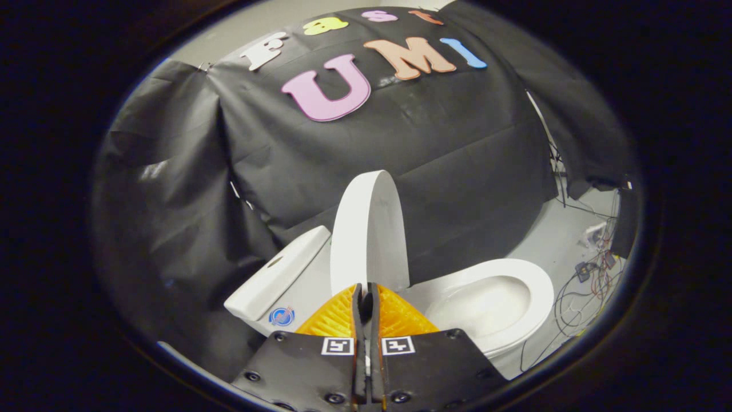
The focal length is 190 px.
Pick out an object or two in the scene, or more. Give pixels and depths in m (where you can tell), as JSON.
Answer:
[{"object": "white toilet lid", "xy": [369, 229]}, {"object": "booth wall", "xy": [434, 166], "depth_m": 0.613}, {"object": "tank", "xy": [275, 280], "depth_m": 0.263}]

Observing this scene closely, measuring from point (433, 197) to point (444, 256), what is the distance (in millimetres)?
291

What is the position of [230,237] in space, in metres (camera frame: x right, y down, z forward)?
(-0.383, 0.076, 0.402)

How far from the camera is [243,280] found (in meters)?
0.355

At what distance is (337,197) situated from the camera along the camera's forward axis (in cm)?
63.7

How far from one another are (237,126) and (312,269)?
26.82 inches

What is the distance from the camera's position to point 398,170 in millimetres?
615

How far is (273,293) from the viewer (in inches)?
9.65

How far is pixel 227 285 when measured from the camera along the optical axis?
309 millimetres

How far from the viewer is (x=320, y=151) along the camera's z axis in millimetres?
588

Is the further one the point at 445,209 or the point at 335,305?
the point at 445,209

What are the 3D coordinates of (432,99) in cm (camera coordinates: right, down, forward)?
(22.2, -47.3, 53.5)

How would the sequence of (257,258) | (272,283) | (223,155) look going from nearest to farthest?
(272,283) < (257,258) < (223,155)

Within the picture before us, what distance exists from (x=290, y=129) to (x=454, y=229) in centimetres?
74.9

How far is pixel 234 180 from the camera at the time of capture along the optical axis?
22.26 inches

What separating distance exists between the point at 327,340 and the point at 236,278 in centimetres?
42.7

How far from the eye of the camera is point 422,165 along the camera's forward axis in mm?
612

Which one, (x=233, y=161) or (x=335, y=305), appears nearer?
(x=335, y=305)
